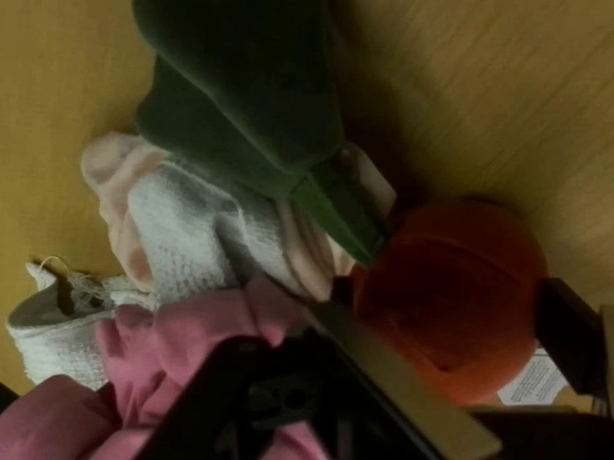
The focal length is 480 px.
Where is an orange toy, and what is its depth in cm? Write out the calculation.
Location: (448, 286)
Edge pixels: (397, 232), (532, 351)
Apparent size = √((532 − 397)² + (351 − 232)²) = 180 px
Real size ≈ 6.2 cm
Depth = focal length × real size ÷ apparent size = 480 × 6.2 ÷ 180 = 16.5 cm
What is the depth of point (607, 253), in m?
0.193
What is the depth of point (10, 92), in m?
0.274
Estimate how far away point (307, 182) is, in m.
0.169
